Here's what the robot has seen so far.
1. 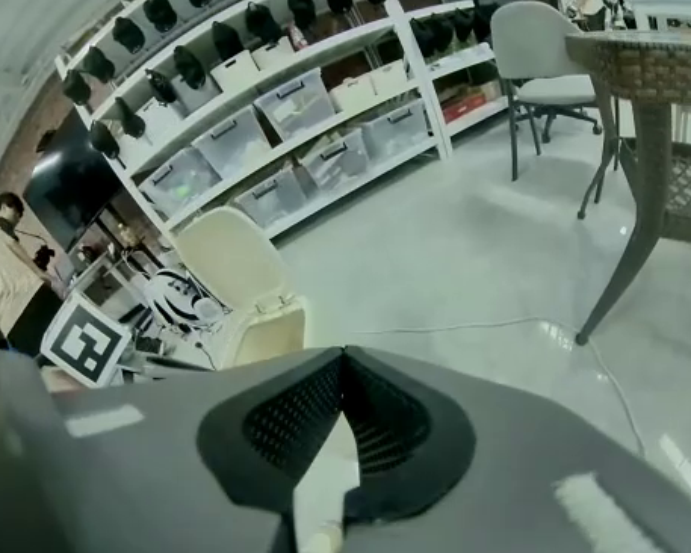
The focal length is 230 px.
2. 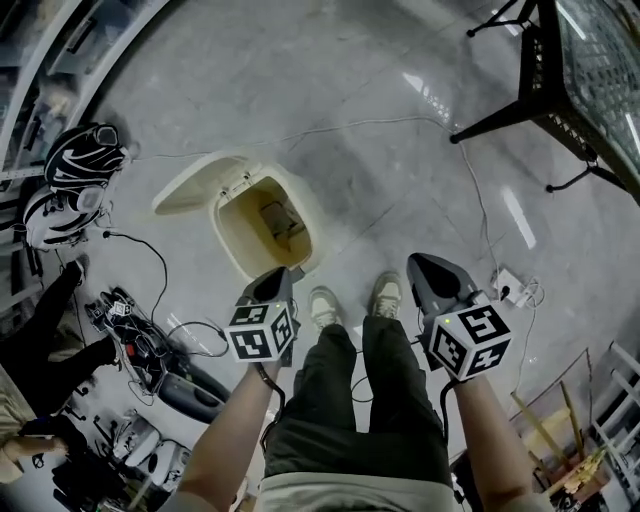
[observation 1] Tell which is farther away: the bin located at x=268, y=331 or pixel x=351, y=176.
pixel x=351, y=176

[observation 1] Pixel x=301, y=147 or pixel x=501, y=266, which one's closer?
pixel x=501, y=266

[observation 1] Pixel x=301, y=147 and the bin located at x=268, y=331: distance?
approximately 1222 mm

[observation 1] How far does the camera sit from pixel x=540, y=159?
approximately 969 mm

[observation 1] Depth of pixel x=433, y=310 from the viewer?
approximately 774 mm

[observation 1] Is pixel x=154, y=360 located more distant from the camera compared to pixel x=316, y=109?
no

